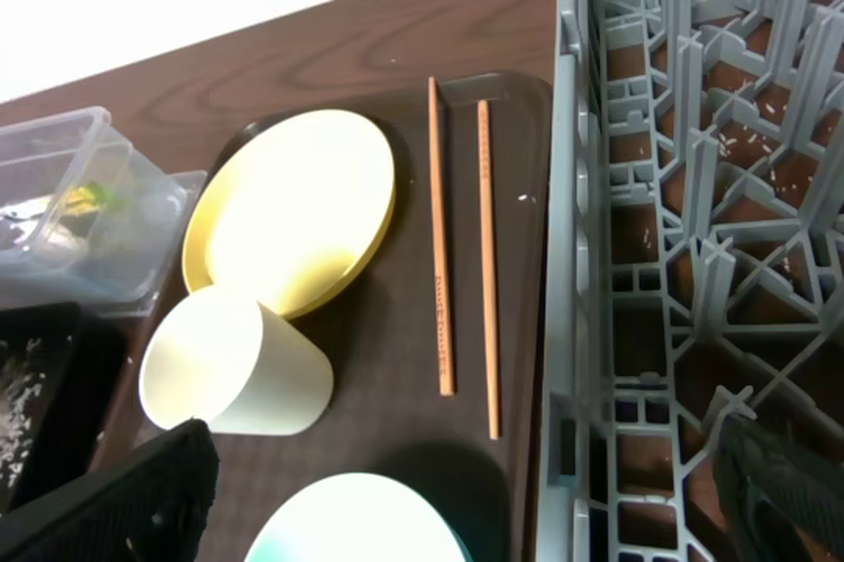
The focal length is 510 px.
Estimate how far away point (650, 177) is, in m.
0.295
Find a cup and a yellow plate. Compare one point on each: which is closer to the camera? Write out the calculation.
Cup: at (235, 372), depth ≈ 25.0 cm
Yellow plate: at (291, 219), depth ≈ 39.4 cm
Depths: 25.0 < 39.4
Answer: cup
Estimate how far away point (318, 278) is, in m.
0.356
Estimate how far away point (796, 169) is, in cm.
26.4
